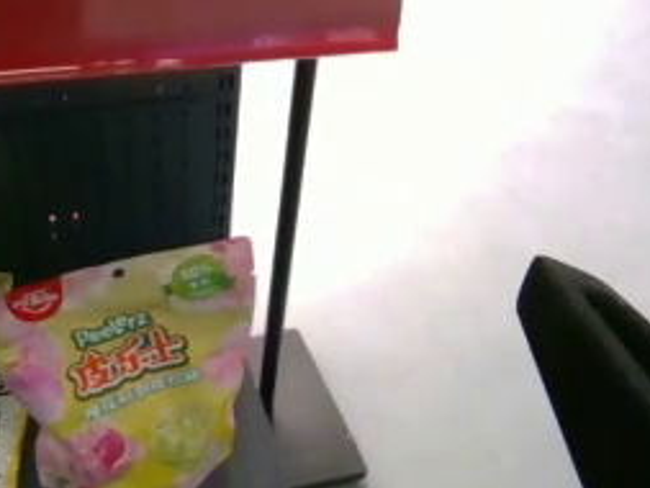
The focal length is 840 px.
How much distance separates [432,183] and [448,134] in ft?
0.55

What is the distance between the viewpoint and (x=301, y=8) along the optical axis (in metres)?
0.34

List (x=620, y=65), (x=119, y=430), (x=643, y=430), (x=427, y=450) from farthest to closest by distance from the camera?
(x=620, y=65) → (x=427, y=450) → (x=119, y=430) → (x=643, y=430)

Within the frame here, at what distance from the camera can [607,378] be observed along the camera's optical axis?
0.373 ft

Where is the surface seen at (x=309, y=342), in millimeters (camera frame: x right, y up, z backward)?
(-27, -162, -1396)

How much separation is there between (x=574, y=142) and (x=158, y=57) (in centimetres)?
170.3

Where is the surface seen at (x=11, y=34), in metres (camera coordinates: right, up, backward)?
(-0.115, 0.079, -0.304)

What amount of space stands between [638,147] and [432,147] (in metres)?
0.43

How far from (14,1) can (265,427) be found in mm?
458

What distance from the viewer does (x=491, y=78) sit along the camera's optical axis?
2.05m

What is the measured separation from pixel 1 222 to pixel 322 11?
19.47 inches

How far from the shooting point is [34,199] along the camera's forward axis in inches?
28.99

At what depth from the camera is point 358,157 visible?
176.8 centimetres

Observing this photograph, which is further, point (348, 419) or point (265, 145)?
point (265, 145)

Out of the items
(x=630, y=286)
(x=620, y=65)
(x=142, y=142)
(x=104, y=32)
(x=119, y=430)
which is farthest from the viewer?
(x=620, y=65)

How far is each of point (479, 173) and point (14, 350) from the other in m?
1.40

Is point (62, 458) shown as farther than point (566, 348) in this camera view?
Yes

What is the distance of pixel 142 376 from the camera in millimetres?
548

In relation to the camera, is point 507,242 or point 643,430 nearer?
point 643,430

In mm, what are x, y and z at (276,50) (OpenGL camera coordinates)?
(-20, 76, -342)

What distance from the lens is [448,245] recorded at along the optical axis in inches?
64.24

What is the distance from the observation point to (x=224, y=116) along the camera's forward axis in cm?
75.0

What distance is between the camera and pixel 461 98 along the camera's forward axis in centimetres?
197.5
